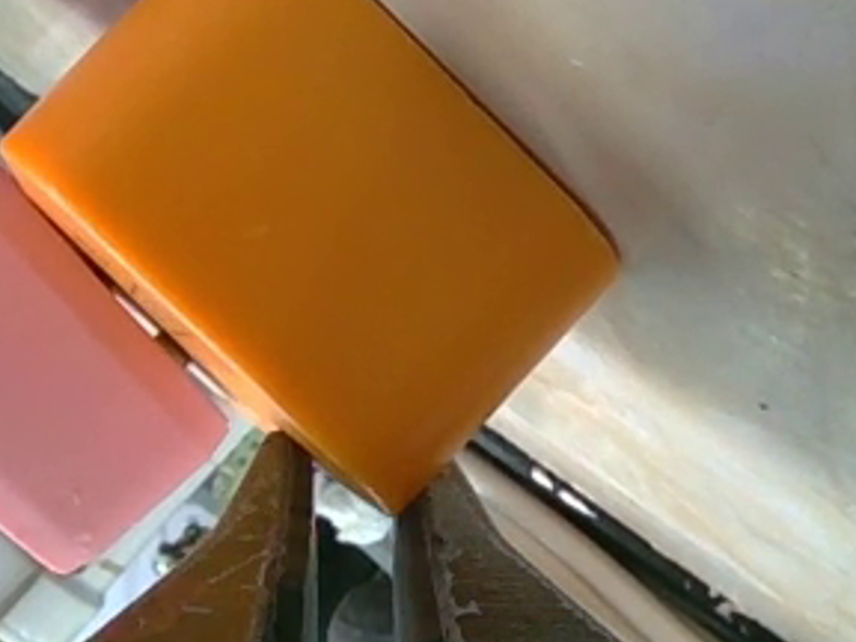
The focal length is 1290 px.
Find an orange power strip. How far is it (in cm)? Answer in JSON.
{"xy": [319, 236], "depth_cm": 11.0}
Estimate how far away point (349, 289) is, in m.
0.111
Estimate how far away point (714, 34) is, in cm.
7.4
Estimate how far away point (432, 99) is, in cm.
11.0
